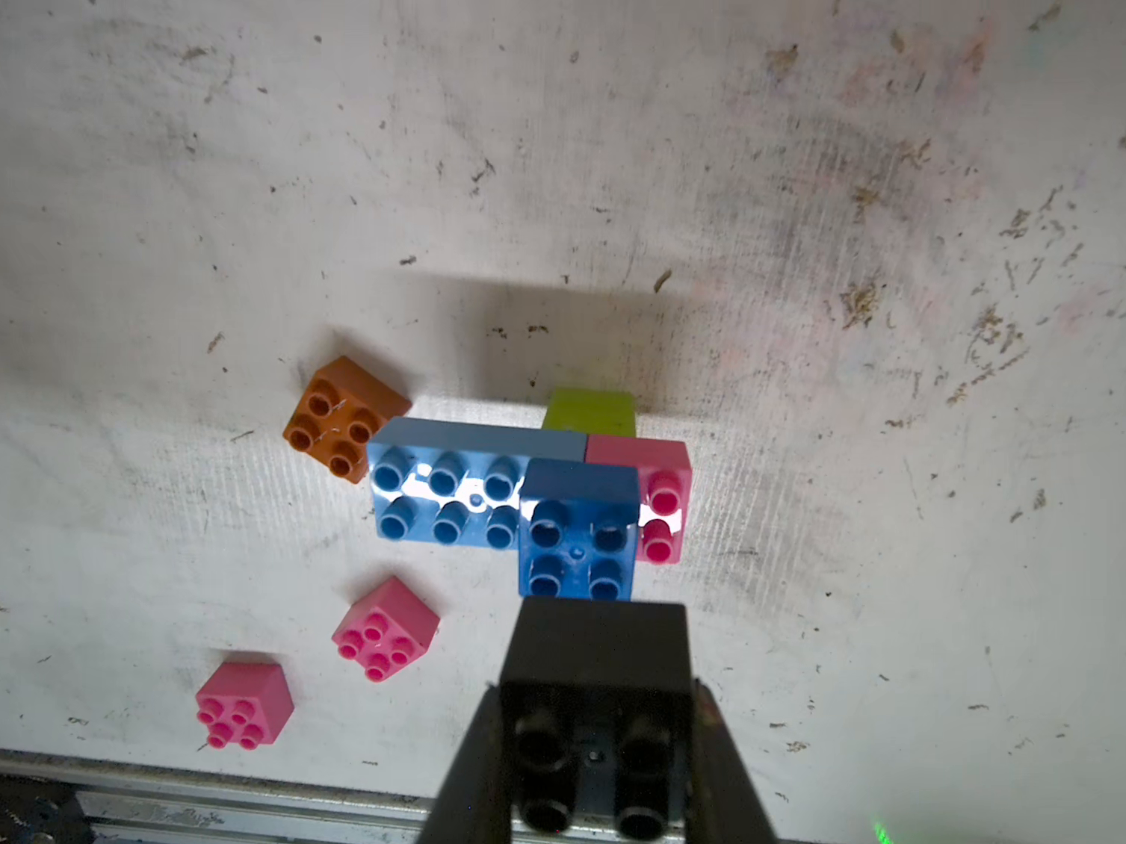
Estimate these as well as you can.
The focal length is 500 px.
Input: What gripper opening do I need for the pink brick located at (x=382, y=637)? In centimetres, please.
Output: It's about 3.6 cm across.
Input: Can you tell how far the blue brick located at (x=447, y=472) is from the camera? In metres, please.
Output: Depth: 0.144 m.
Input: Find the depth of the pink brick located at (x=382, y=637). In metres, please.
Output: Maybe 0.223 m.
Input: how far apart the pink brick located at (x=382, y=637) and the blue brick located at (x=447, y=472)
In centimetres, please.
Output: Around 12.0 cm, point to point.
